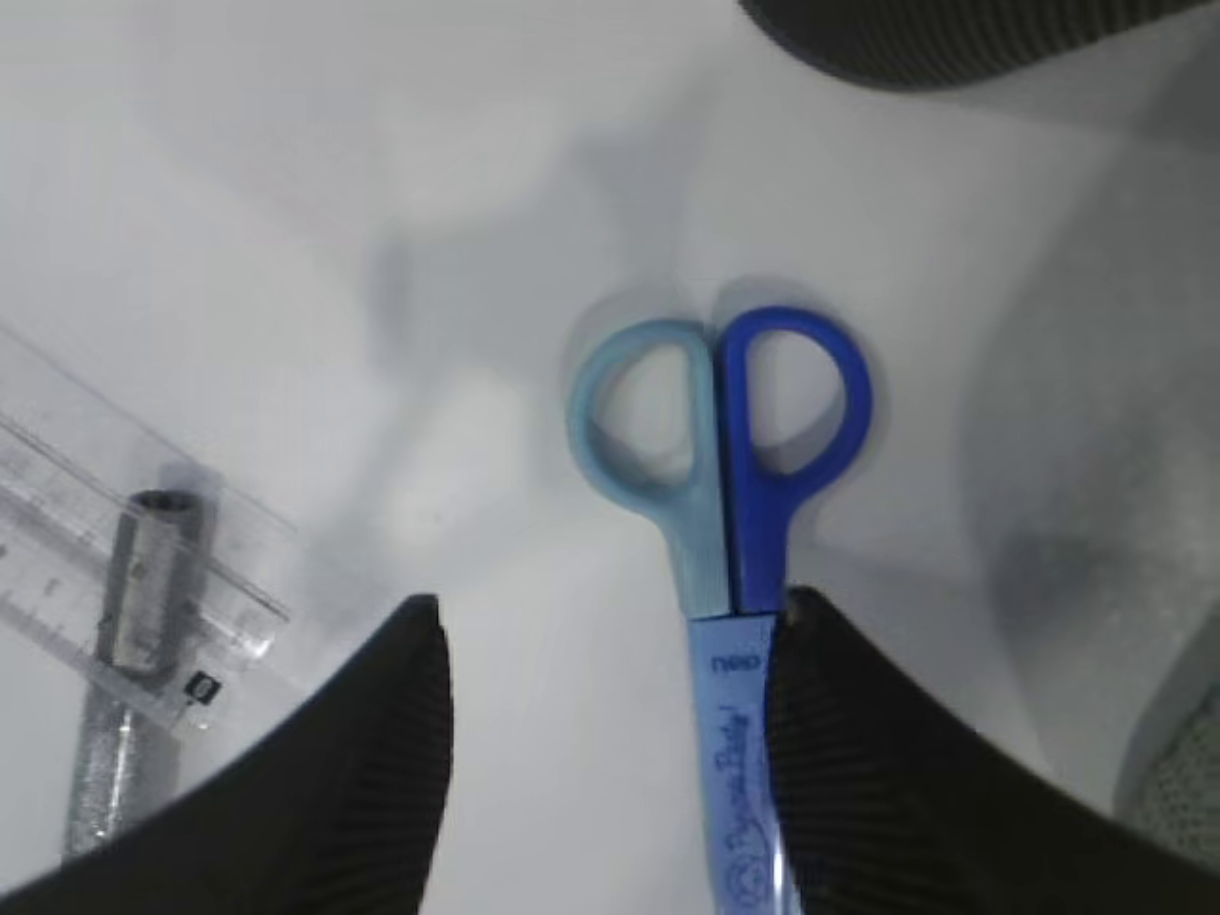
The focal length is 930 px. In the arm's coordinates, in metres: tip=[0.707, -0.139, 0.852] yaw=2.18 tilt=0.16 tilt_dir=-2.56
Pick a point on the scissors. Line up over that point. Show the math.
Scissors: at (723, 479)
Spot straight below the gripper: (598, 496)
Offset right in the picture: about 0.023 m
Offset up in the picture: about 0.003 m
Picture right, in the arm's axes = (cos(yaw), sin(yaw)) = (cos(2.18), sin(2.18)) = (-0.572, 0.820)
Picture up, in the arm's axes = (-sin(yaw), cos(yaw)) = (-0.820, -0.572)
Move = offset right * picture right + offset up * picture up = 0.023 * (-0.572, 0.820) + 0.003 * (-0.820, -0.572) = (-0.016, 0.017) m
Target = tip + move = (0.707, -0.139) + (-0.016, 0.017) = (0.691, -0.122) m
Length of the move = sqrt((-0.016)^2 + 0.017^2) = 0.023 m
Lined up before moving (within 0.02 m)? 0.023 >= 0.02, so no
